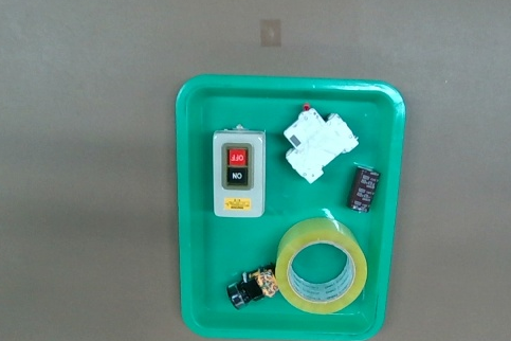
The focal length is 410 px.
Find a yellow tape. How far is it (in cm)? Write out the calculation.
Location: (328, 298)
Opposite edges: (321, 218), (321, 312)
Apparent size = 312 - 218 = 94 px
Real size ≈ 11.7 cm
Distance from the camera = focal length · real size / apparent size = 410 · 11.7 / 94 = 51.0 cm
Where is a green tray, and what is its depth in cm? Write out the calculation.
Location: (219, 248)
Opposite edges: (284, 339), (291, 78)
Apparent size = √((291 - 284)² + (339 - 78)²) = 261 px
Real size ≈ 33.2 cm
Distance from the camera = focal length · real size / apparent size = 410 · 33.2 / 261 = 52.2 cm
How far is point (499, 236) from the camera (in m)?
0.534
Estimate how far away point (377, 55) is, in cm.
47.9
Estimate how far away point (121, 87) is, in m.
0.488
